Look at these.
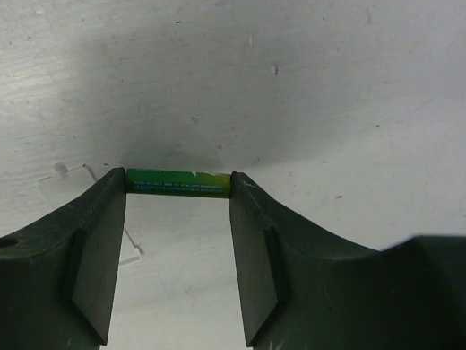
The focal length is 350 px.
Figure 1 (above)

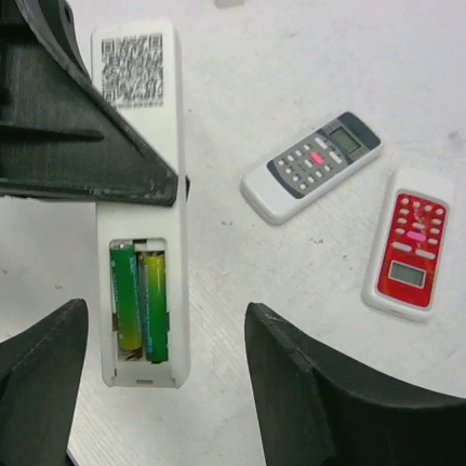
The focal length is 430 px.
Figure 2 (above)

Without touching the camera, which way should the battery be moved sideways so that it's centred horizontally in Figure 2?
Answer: right
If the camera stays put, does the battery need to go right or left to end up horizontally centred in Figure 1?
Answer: right
